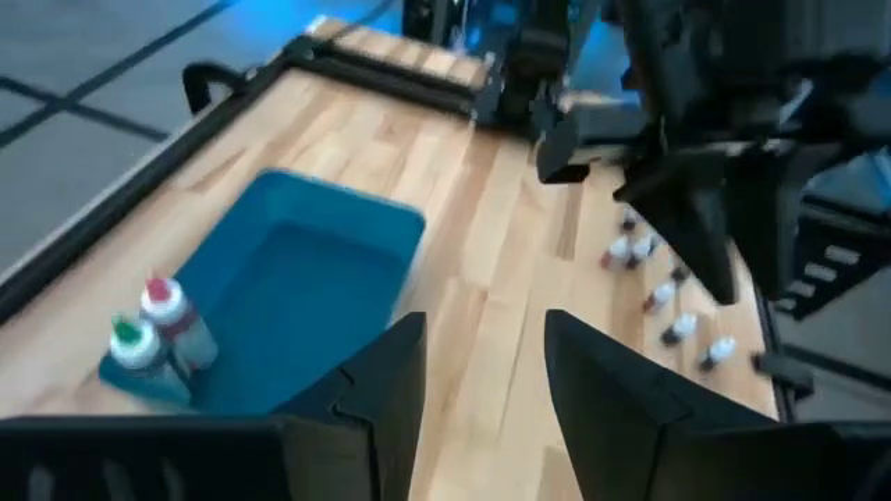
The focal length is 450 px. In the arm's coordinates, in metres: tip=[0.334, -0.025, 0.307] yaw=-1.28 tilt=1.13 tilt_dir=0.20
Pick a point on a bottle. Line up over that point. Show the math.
Bottle: pixel (169, 311)
Spot straight below the gripper: below the image
Offset right in the image ~ -0.182 m
Offset up in the image ~ 0.139 m
Image right, in the arm's axes = (cos(yaw), sin(yaw)) = (cos(-1.28), sin(-1.28)) = (0.287, -0.958)
Image up, in the arm's axes = (-sin(yaw), cos(yaw)) = (0.958, 0.287)
Move = offset right * image right + offset up * image up = -0.182 * (0.287, -0.958) + 0.139 * (0.958, 0.287) = (0.081, 0.214) m
New position = tip + move = (0.334, -0.025) + (0.081, 0.214) = (0.415, 0.189) m
Length of the move = sqrt(0.081**2 + 0.214**2) = 0.229 m
Lined up already (within 0.02 m)? 0.229 >= 0.02, so no
